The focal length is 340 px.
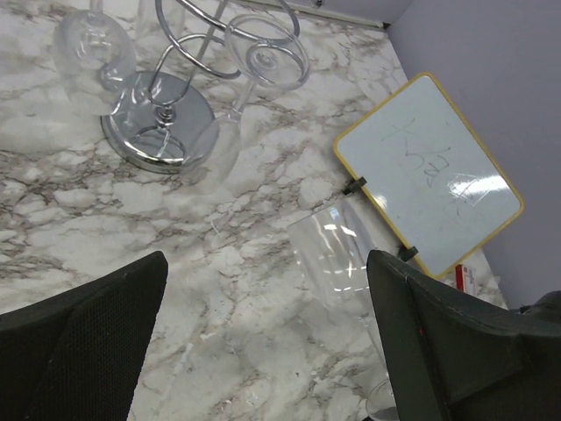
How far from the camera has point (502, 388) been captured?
61mm

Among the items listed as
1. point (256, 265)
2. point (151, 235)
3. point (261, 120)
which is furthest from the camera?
point (261, 120)

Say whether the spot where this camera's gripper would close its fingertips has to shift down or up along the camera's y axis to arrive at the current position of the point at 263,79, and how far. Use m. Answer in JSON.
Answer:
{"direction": "up", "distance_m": 0.118}

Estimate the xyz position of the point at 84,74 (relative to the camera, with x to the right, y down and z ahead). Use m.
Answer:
(-0.178, -0.125, 0.304)

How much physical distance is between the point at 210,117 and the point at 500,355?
47.1 cm

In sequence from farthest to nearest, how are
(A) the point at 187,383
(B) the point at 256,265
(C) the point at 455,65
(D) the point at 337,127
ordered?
1. (C) the point at 455,65
2. (D) the point at 337,127
3. (B) the point at 256,265
4. (A) the point at 187,383

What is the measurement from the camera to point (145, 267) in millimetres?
125

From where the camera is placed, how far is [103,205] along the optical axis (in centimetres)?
39.2

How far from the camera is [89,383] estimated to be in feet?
0.290

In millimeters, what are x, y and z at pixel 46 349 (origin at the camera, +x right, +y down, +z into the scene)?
(-50, 28, 72)

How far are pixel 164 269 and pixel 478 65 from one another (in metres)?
0.818

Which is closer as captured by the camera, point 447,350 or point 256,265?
point 447,350

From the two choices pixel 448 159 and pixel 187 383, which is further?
pixel 448 159

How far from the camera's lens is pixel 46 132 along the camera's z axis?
1.269ft

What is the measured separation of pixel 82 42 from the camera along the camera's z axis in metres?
0.291

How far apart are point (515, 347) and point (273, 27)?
0.896 ft

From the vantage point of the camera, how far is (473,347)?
6.9cm

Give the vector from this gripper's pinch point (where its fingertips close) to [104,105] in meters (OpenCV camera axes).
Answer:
(-0.173, -0.129, 0.194)

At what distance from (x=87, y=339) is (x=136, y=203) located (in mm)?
350

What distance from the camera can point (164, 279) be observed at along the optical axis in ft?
0.482

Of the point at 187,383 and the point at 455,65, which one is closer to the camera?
the point at 187,383

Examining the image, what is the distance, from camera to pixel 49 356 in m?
0.073

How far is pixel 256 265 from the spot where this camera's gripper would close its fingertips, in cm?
31.7

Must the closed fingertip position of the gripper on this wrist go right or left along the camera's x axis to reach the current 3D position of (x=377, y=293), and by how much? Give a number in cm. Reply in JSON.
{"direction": "right", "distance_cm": 4.4}

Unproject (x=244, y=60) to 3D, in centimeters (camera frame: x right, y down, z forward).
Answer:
(-2.9, -11.3, 24.9)

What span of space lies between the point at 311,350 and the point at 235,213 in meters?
0.211

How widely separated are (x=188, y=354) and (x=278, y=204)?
0.772ft
